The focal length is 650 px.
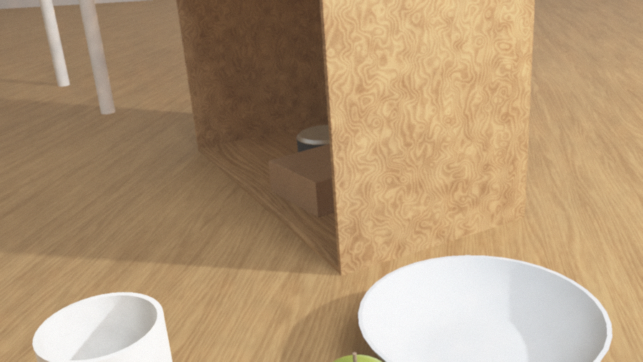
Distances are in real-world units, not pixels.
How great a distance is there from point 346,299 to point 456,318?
0.101 m

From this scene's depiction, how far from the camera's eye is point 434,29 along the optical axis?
58.6 centimetres

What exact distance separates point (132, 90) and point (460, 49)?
105.9cm

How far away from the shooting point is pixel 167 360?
0.366 m

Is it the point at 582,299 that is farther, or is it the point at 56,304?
the point at 56,304

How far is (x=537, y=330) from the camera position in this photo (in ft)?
1.661

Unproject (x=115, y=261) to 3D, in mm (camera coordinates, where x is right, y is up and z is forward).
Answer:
(-217, -85, 682)

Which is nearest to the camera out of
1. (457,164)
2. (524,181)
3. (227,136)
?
(457,164)

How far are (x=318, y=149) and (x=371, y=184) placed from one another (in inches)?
9.45

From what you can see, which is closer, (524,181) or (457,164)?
(457,164)

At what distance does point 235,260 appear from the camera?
66.6cm

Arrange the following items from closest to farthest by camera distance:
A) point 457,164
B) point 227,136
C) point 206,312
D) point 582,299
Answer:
point 582,299 → point 206,312 → point 457,164 → point 227,136

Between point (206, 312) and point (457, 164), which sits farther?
point (457, 164)

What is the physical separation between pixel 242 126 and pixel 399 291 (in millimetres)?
565

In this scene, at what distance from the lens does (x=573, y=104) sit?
3.672 feet

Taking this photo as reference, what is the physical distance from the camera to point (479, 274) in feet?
1.822

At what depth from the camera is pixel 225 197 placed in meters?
0.829

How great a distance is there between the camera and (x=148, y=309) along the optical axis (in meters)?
0.385

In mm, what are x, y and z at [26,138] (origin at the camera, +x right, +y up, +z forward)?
(-533, 77, 1168)

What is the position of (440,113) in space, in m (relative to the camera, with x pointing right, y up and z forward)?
(0.114, 0.064, 0.617)

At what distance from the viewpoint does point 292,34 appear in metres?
1.032

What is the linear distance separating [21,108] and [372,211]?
1.062 metres

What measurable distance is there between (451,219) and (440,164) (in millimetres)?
64
